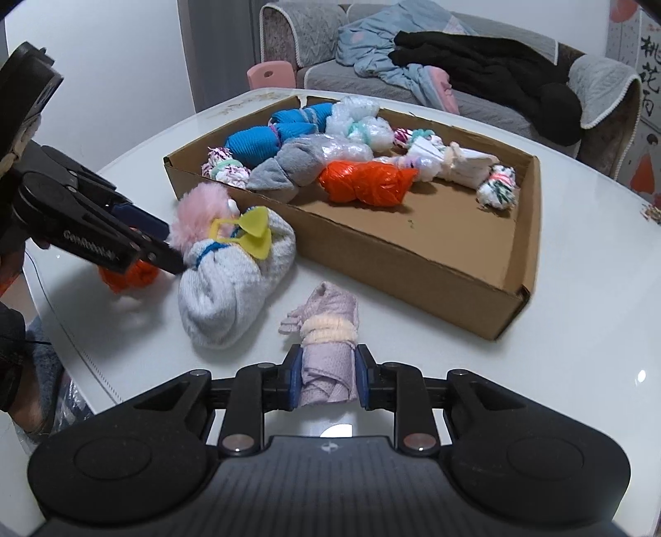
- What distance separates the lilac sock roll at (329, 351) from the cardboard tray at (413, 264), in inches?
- ~2.8 inches
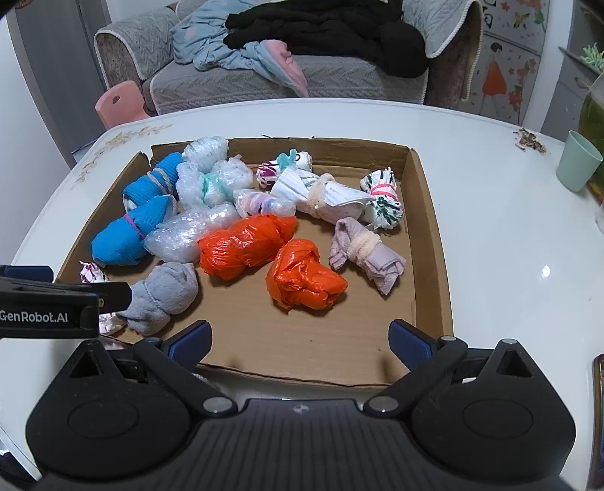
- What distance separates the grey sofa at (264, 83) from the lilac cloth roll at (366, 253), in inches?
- ~39.1 inches
